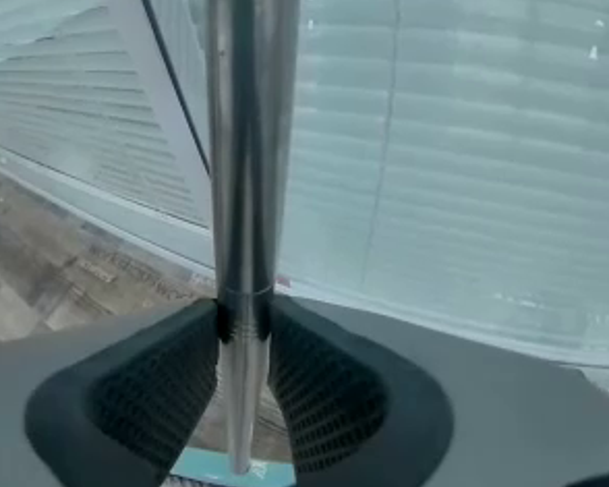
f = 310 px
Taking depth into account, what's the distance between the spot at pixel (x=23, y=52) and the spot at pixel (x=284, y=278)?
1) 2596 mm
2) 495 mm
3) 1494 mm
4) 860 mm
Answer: 2
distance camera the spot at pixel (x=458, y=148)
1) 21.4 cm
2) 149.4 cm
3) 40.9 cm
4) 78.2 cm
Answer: 1
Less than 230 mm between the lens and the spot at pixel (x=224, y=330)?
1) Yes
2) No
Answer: 1
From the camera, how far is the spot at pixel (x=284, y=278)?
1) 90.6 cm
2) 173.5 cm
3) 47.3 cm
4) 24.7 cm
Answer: 3
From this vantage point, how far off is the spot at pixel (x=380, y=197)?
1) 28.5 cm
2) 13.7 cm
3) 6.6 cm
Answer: 1
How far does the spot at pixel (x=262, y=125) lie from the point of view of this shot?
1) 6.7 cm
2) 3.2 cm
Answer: 1
